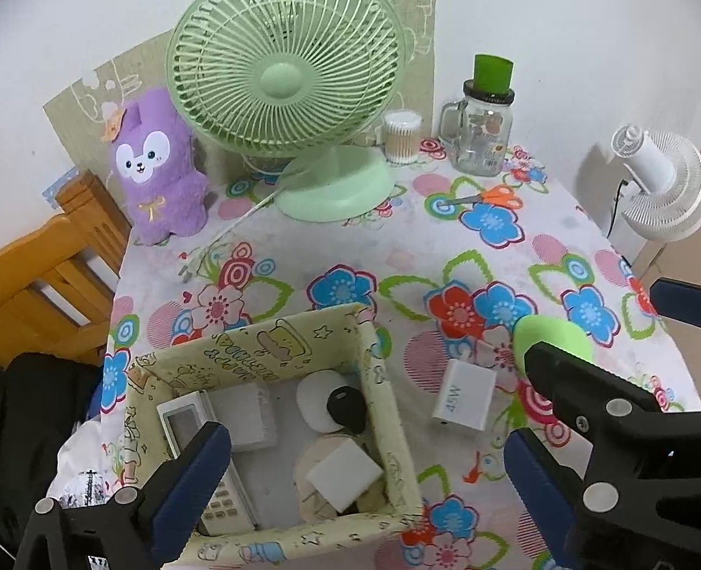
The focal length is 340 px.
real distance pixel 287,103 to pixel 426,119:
34.9 centimeters.
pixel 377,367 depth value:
20.2 centimeters.
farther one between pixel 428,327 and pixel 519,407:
Pixel 428,327.
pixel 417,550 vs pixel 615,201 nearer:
Pixel 417,550.
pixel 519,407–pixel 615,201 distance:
61.2 centimeters.
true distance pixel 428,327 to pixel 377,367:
13.6 centimeters.
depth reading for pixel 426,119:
52.4 centimeters.
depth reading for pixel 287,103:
25.8 centimeters.
